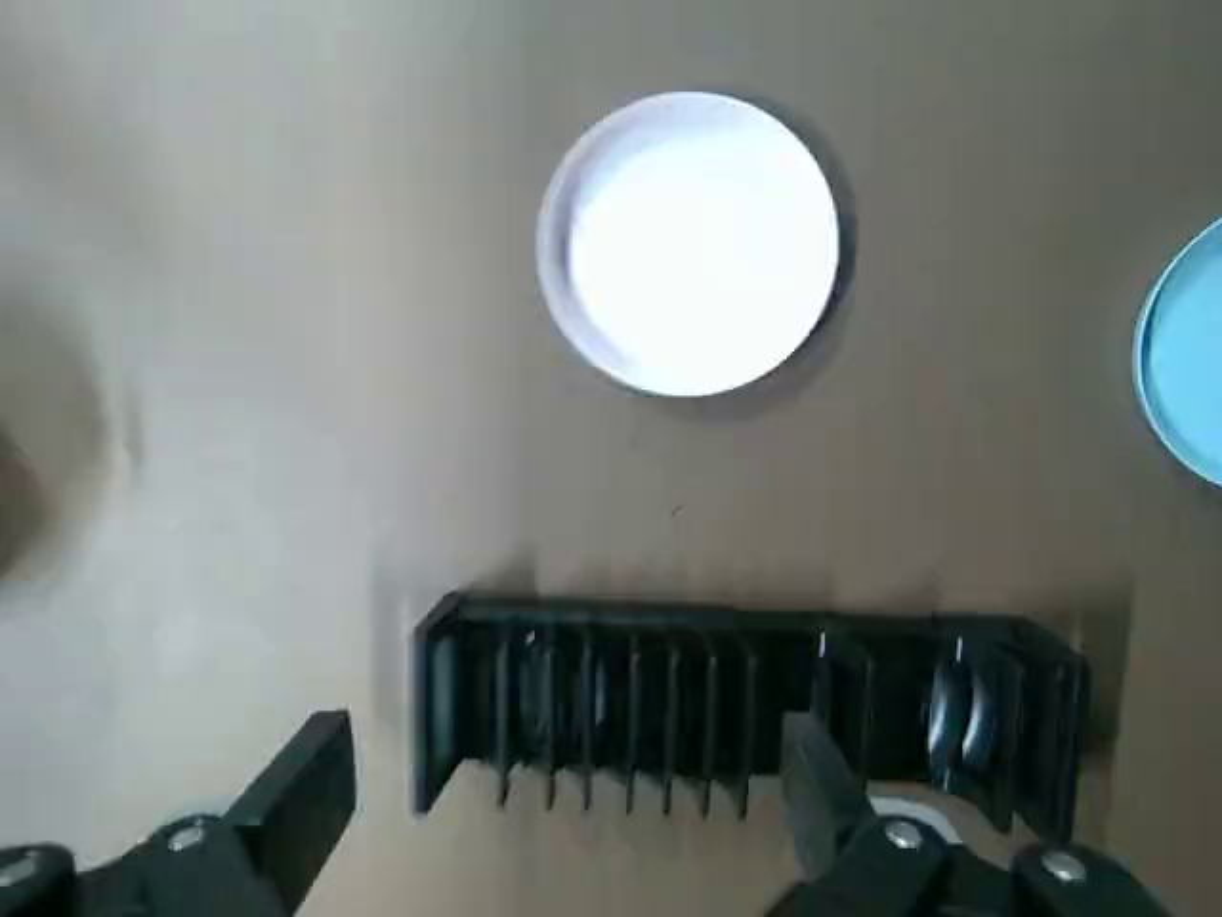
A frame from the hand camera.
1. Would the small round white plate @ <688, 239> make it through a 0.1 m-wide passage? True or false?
false
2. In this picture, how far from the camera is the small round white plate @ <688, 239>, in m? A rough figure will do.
0.48 m
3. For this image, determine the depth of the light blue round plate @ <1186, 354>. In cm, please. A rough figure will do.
47 cm
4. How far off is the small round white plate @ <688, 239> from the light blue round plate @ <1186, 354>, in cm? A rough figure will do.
33 cm
